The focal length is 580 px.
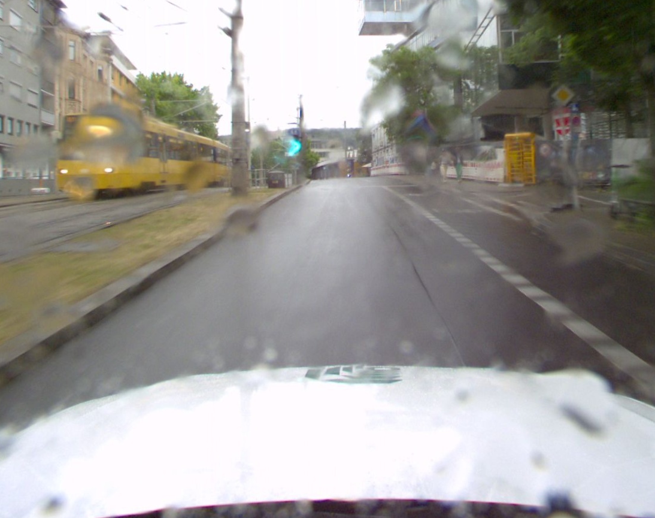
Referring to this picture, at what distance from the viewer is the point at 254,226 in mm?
12528

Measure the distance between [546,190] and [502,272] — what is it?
16.5 meters

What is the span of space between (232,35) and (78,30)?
4642 centimetres

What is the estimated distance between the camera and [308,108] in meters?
44.4

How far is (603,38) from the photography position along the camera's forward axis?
474 inches

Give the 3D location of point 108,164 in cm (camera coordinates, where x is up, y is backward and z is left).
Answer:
(370, -2283, 858)

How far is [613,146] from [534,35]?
5.98 m

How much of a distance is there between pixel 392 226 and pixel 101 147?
1543 cm

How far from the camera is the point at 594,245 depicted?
31.3 ft

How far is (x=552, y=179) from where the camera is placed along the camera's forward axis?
2455 cm

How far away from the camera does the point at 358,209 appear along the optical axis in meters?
16.6

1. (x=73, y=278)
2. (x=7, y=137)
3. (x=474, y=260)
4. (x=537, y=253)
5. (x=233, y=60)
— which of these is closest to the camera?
(x=73, y=278)

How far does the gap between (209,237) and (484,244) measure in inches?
185

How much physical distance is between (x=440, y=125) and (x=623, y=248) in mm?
40782

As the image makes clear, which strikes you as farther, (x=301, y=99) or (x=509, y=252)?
(x=301, y=99)

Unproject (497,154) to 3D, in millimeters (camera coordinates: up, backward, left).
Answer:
(5002, -27534, -8282)

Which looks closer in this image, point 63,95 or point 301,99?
point 301,99

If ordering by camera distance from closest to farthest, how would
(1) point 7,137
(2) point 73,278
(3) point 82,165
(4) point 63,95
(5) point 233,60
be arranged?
(2) point 73,278 < (5) point 233,60 < (3) point 82,165 < (1) point 7,137 < (4) point 63,95

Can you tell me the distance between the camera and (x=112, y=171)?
22.9 metres

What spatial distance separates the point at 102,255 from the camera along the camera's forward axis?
827cm

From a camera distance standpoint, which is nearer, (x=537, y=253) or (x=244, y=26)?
(x=537, y=253)

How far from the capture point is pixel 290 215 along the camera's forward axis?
14780mm

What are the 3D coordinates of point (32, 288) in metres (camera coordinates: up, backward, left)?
(-0.27, -6.39, 3.10)
